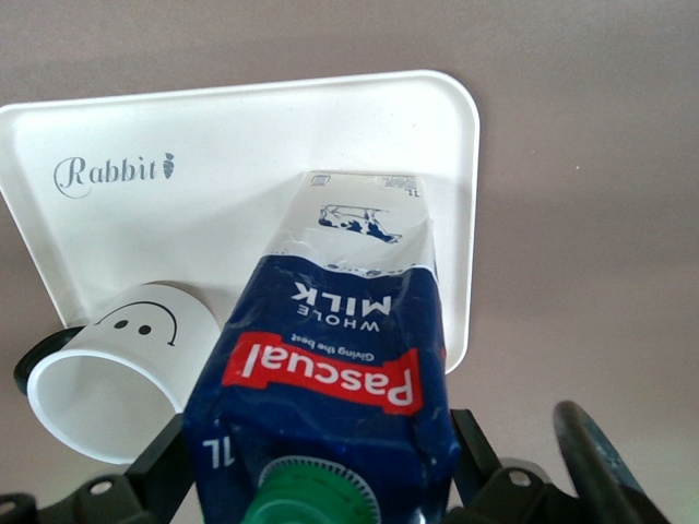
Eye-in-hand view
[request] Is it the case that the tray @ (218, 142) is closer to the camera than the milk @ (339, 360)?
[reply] no
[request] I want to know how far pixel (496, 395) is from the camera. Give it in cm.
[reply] 34.6 centimeters
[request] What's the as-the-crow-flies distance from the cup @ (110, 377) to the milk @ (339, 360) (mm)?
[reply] 246 millimeters
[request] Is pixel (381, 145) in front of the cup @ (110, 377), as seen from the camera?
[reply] yes
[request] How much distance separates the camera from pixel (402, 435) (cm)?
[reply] 10.5 centimeters
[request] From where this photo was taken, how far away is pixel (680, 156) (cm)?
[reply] 25.2 centimeters
